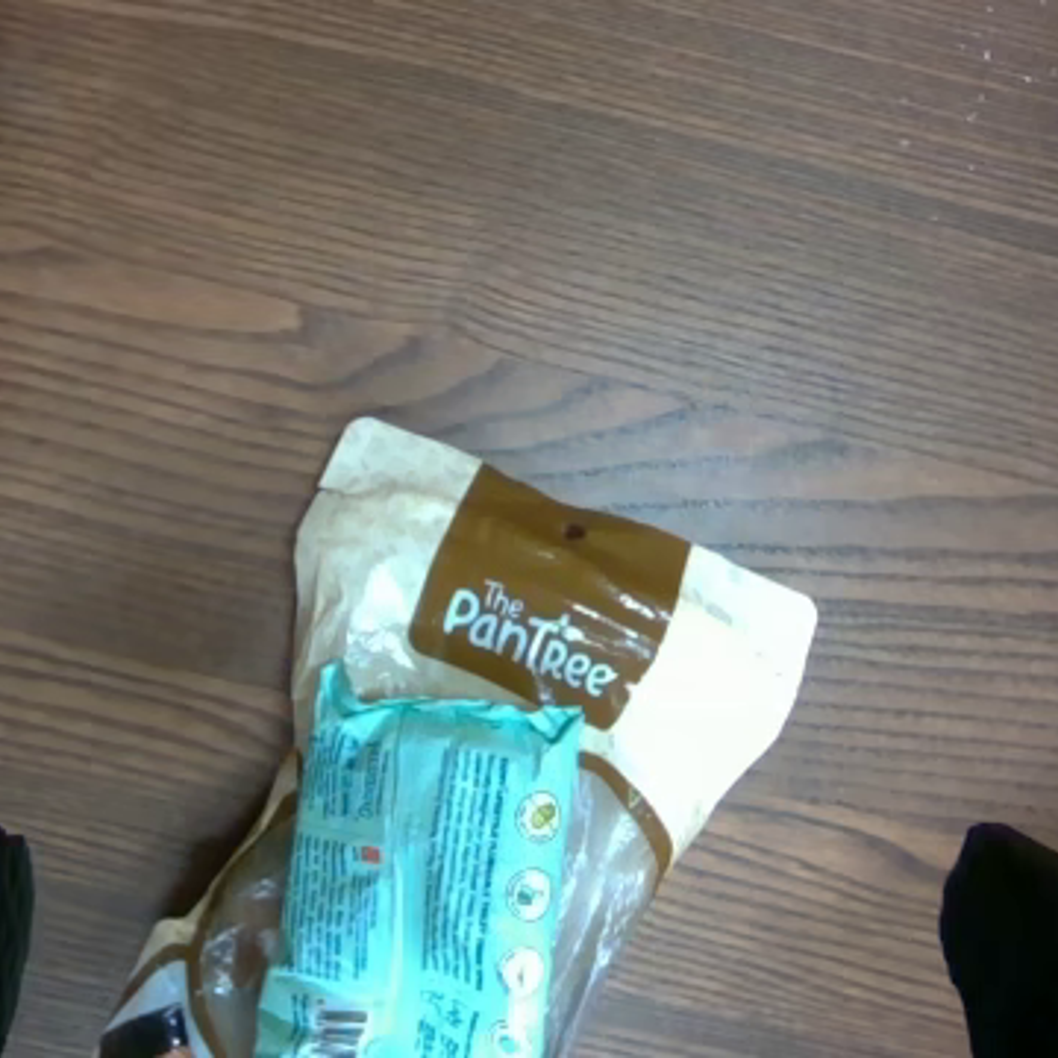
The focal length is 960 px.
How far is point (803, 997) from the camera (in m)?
0.306
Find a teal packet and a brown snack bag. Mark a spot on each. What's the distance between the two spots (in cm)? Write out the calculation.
Teal packet: pixel (412, 971), depth ≈ 24.6 cm
Brown snack bag: pixel (489, 592), depth ≈ 27.1 cm
Difference across the image ≈ 9.8 cm
Depth difference = 27.1 - 24.6 = 2.5 cm
Distance = √(difference across the image² + depth difference²) = √(9.8² + 2.5²) = 10.1 cm
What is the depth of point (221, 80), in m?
0.313
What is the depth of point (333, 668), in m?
0.266
